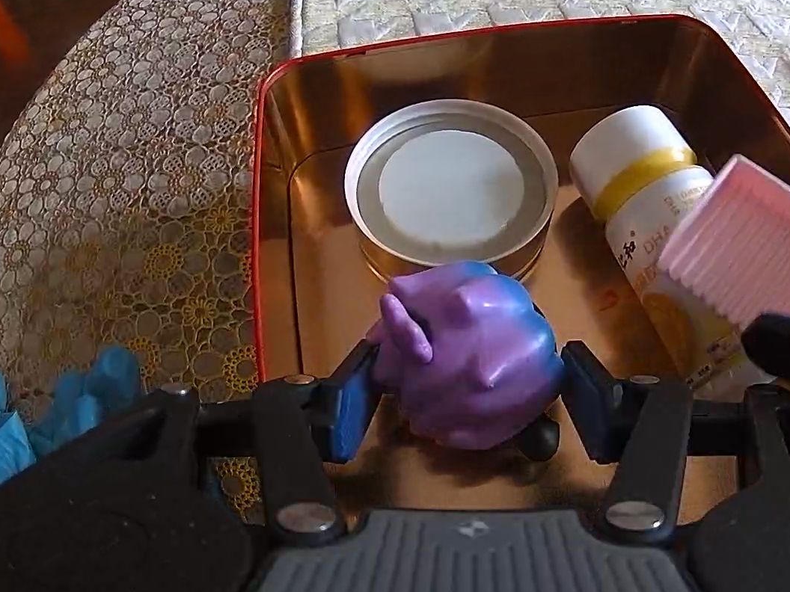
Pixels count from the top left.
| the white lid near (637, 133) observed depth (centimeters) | 18.7 |
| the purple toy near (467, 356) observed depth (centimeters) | 12.1 |
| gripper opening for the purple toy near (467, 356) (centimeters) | 4.0 |
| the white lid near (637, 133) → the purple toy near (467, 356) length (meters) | 0.106 |
